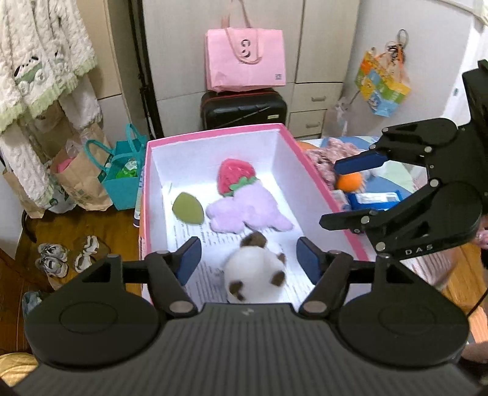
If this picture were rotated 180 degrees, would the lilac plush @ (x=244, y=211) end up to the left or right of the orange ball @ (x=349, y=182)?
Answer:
right
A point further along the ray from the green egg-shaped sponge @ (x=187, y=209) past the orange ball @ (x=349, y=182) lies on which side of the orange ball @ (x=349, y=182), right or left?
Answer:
right
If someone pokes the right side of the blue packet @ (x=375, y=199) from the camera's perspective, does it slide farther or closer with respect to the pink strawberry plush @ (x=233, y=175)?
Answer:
closer
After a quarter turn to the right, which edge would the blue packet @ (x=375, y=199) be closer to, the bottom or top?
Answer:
bottom
